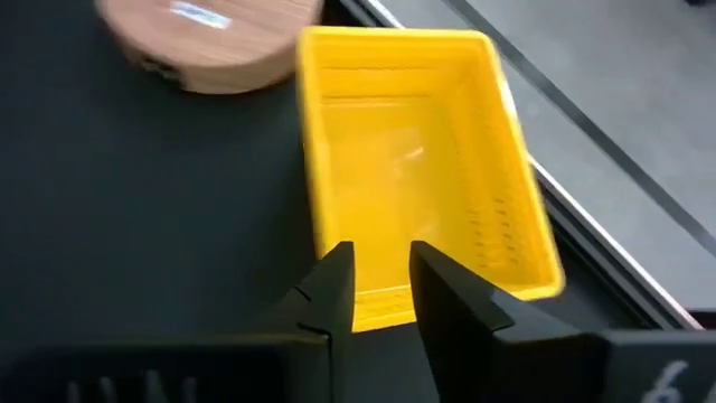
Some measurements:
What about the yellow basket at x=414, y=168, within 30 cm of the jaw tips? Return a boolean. True
